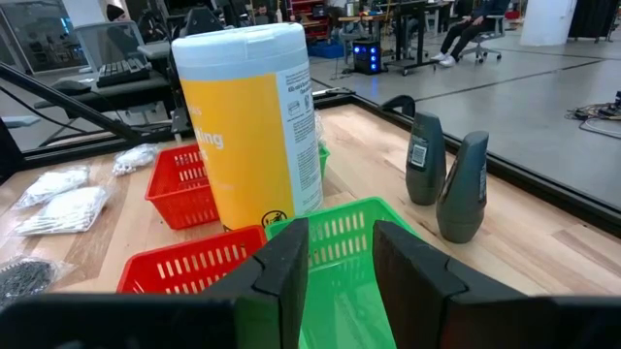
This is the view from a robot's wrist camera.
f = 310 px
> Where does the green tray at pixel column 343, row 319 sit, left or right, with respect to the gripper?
Right
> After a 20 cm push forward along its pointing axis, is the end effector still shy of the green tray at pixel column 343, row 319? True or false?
False
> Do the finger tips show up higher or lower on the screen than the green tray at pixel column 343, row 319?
Higher
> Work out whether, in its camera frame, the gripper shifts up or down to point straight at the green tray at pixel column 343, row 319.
Down
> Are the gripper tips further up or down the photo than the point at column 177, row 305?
Up
